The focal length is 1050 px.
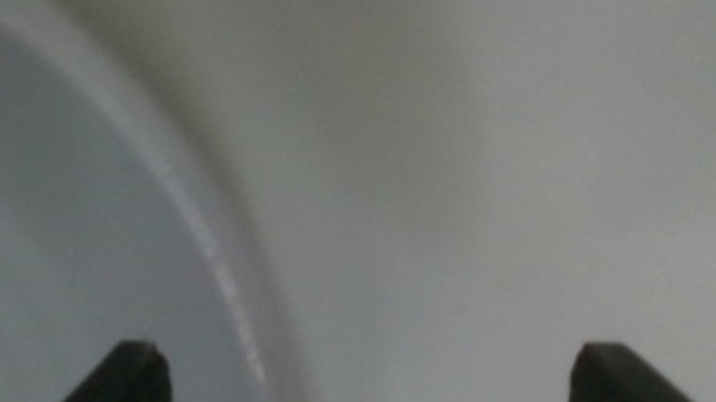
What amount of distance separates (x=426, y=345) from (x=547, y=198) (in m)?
0.022

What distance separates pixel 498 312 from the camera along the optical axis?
0.397 ft

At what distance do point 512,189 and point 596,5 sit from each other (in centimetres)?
2.2

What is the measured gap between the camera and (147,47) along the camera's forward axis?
116 mm

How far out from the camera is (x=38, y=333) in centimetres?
12.9

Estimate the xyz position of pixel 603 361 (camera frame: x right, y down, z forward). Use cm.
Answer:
(2.6, 1.7, 11.4)

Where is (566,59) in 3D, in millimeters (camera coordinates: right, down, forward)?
(22, -15, 112)

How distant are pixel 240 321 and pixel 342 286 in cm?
1.4

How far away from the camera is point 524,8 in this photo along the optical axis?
111 mm

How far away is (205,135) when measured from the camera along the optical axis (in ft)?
0.389

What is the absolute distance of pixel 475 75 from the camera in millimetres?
113

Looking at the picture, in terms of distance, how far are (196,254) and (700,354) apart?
58mm

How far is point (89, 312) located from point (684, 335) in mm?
69

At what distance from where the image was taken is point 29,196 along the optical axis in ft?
0.403

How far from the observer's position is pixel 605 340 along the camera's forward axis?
121mm

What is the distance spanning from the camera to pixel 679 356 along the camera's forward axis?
0.398 feet

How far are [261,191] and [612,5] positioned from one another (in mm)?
43

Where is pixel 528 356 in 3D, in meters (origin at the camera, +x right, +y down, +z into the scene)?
(0.019, 0.018, 0.123)
